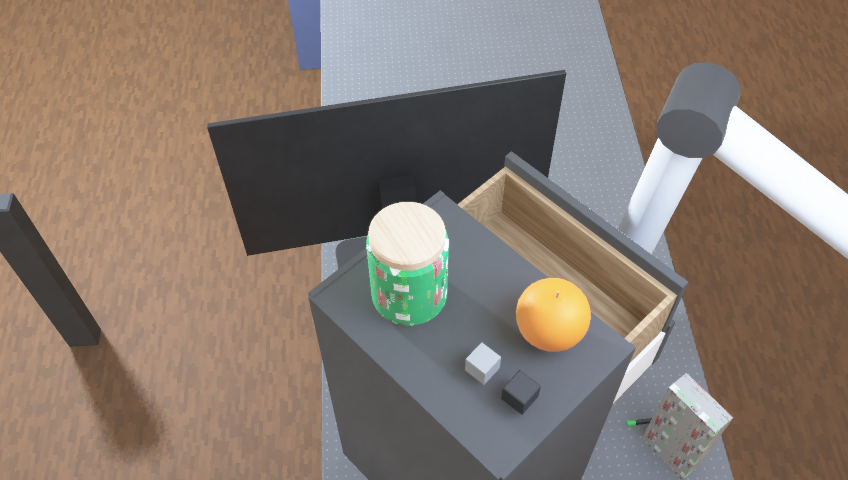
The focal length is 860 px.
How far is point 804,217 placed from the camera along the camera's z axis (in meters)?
1.04

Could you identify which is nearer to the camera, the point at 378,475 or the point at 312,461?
the point at 378,475

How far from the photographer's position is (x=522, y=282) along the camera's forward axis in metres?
1.00

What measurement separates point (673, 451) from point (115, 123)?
2215mm

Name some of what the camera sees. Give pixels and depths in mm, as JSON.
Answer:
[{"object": "box", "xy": [685, 426], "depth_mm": 1257}, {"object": "jar", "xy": [408, 263], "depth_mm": 863}]

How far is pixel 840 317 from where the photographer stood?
2.44 m

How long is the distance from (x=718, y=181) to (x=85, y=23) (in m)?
2.29

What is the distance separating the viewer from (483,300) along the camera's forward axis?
983mm

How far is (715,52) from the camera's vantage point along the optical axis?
3.05 metres

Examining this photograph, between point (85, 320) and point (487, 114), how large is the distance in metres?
1.49

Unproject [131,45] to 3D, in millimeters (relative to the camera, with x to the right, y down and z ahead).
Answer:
(-1048, -697, 3094)

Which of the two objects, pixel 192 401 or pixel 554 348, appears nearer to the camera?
pixel 554 348

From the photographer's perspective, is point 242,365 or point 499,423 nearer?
point 499,423

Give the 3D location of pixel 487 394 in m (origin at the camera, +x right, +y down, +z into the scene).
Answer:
(0.067, 0.164, 0.917)

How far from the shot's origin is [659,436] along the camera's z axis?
1.34 m

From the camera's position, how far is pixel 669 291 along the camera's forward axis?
1.02 meters

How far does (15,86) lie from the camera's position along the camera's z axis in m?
2.98

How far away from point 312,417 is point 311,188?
3.593 ft
